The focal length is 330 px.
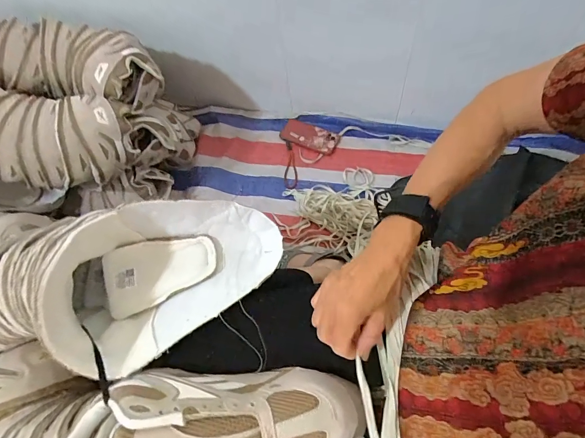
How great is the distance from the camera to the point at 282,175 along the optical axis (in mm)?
872

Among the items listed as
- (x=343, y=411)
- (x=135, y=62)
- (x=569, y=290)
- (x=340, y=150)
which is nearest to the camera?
(x=569, y=290)

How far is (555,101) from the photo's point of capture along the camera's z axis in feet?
0.807

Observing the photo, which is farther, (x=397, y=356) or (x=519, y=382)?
(x=397, y=356)

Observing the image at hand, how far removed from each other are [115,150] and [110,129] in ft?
0.124

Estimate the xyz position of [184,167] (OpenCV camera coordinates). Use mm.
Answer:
(-282, -138, 894)

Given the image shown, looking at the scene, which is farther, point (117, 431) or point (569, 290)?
point (117, 431)

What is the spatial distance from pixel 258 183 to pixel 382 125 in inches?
14.37

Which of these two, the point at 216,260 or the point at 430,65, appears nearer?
the point at 216,260

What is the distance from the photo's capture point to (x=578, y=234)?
213mm

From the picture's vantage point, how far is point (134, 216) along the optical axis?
38.2 cm

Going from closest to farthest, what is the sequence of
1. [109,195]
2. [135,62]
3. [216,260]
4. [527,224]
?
1. [527,224]
2. [216,260]
3. [135,62]
4. [109,195]

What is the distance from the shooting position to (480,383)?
0.254m

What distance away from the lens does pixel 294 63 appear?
2.641 feet

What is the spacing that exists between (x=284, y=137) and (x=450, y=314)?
72.4cm

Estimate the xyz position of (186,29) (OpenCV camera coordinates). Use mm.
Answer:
(-249, -450, 794)

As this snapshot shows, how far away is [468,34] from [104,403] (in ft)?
2.905

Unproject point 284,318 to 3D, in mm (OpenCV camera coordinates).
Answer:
(-10, 149, 507)

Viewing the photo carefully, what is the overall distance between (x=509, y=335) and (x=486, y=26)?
0.701m

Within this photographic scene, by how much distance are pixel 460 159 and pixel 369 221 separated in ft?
1.297

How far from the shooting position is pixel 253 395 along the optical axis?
329 mm

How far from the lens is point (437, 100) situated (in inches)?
35.14

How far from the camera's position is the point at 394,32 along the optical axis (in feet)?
2.223
